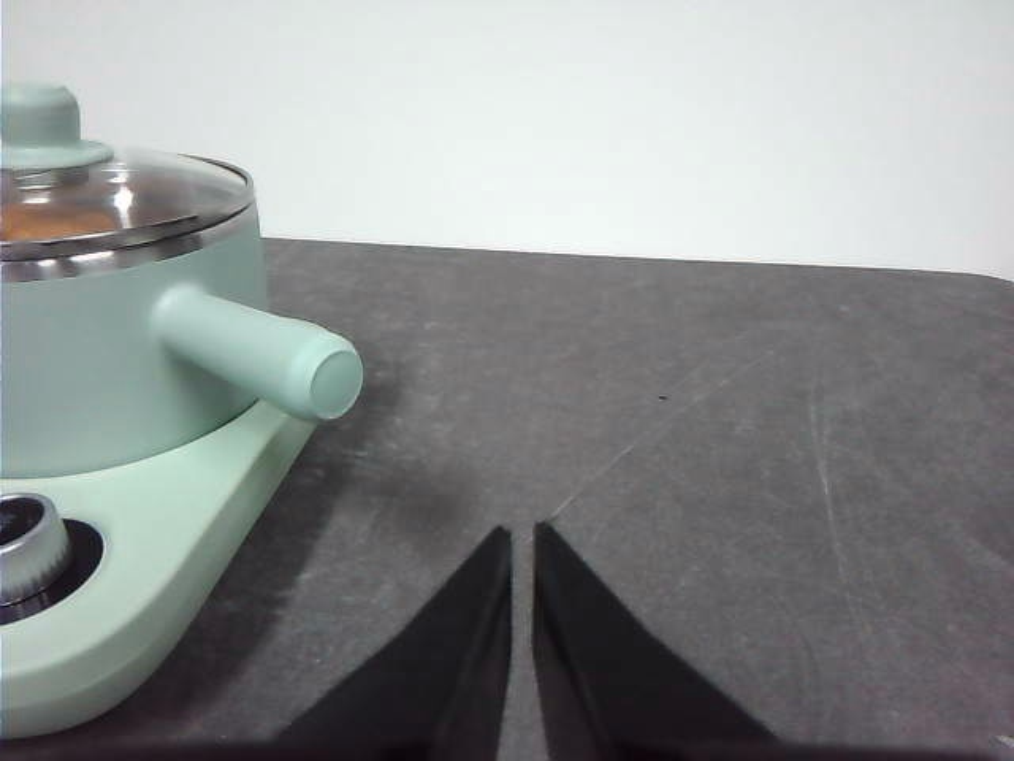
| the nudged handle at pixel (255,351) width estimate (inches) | 1 |
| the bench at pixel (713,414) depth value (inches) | 17 |
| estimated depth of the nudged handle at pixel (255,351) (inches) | 10 |
